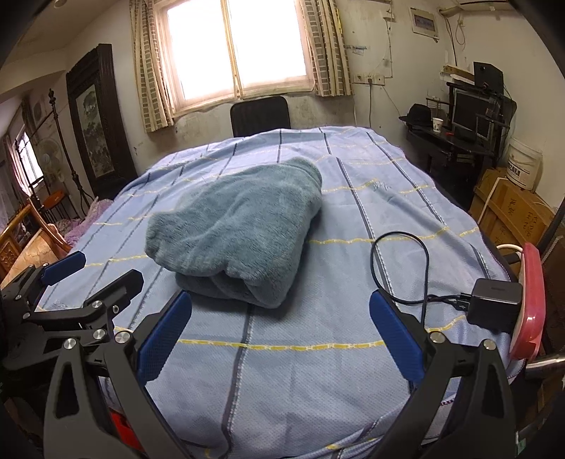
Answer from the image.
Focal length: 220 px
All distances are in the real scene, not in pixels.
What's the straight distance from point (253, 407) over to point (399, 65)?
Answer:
roughly 77.2 in
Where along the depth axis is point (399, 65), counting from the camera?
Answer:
roughly 43.7 in
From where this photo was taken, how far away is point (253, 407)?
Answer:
roughly 5.8 in
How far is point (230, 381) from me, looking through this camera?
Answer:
roughly 6.6 in
